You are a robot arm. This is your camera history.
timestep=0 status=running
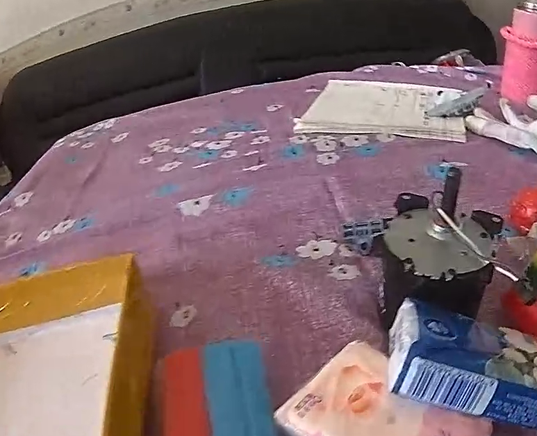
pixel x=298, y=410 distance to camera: 162 millimeters
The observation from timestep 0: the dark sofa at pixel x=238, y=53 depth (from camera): 1398 millimeters
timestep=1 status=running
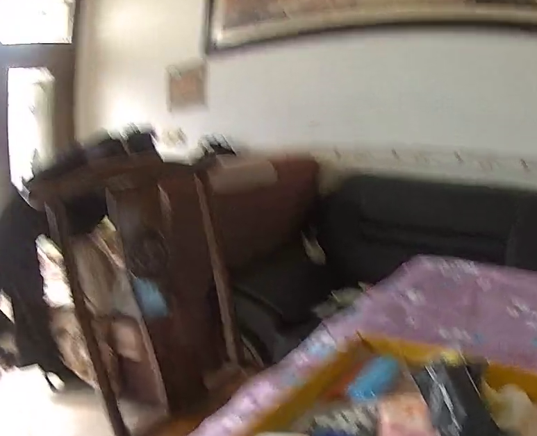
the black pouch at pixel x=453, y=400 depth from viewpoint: 283 millimeters
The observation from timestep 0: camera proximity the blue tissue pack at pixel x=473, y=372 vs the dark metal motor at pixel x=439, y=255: the blue tissue pack
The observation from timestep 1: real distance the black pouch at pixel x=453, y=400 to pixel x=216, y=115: 2347 millimeters
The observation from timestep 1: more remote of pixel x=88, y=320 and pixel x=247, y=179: pixel x=247, y=179
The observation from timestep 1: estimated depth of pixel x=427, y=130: 1834 millimeters
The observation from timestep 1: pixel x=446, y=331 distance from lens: 527 millimeters
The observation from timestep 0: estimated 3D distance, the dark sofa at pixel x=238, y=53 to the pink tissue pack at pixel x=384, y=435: 1422 millimeters
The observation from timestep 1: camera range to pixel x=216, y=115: 2462 millimeters
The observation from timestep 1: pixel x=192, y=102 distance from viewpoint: 2546 millimeters
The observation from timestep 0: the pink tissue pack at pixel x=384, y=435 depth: 143 millimeters
